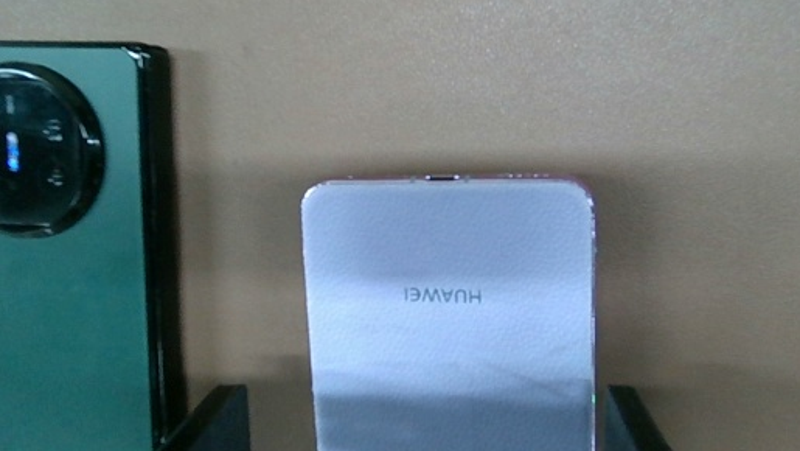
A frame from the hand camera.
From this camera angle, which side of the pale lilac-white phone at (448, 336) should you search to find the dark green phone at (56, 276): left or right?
Left
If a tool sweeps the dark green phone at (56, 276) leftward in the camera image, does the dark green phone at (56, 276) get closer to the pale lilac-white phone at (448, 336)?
No
